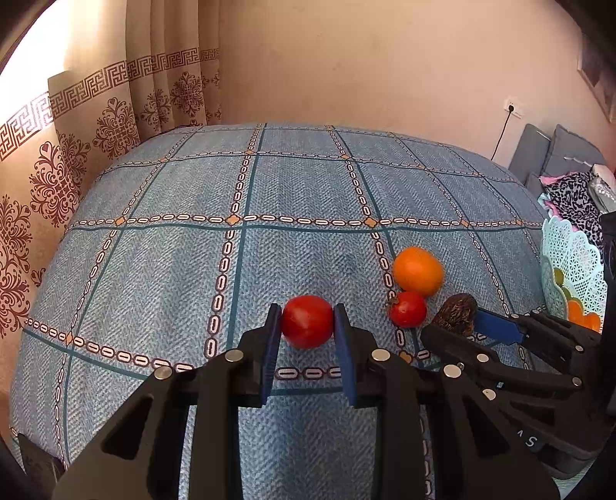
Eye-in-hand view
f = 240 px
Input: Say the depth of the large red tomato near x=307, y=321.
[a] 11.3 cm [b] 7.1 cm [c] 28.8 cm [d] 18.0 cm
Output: a
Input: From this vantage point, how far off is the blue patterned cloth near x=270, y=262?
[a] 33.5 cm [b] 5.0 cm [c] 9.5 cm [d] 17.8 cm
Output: d
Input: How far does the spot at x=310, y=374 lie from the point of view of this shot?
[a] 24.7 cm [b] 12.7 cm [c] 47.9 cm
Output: b
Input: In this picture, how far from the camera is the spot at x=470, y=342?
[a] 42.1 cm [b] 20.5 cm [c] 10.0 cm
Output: c
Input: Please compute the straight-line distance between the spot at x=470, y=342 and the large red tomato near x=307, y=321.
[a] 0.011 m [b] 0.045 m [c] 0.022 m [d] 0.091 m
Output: d
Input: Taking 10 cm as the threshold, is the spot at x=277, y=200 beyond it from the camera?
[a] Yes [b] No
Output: a
